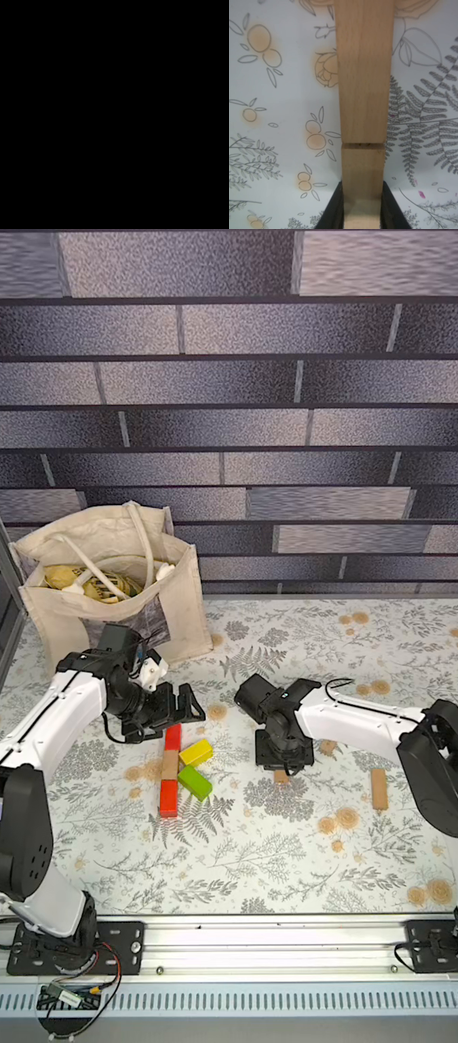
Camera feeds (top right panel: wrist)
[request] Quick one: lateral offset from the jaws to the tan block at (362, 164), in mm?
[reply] Right: 1 mm
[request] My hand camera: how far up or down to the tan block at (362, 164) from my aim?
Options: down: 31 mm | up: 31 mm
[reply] up: 31 mm
